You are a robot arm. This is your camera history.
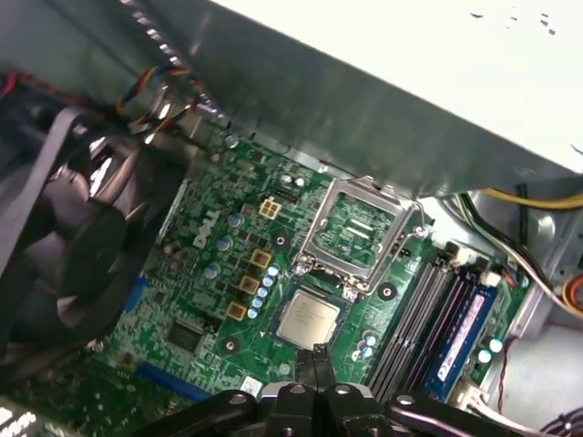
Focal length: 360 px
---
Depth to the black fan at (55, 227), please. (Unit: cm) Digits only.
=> 12
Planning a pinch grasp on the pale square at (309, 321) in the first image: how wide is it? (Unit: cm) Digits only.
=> 3
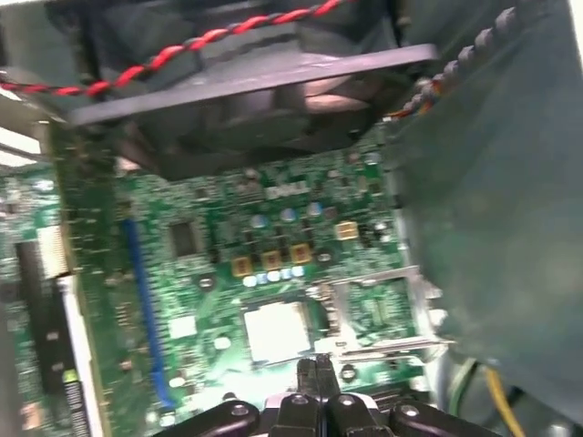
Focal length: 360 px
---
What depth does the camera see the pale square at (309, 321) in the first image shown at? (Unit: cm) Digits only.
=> 23
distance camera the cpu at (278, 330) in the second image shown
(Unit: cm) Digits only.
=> 22
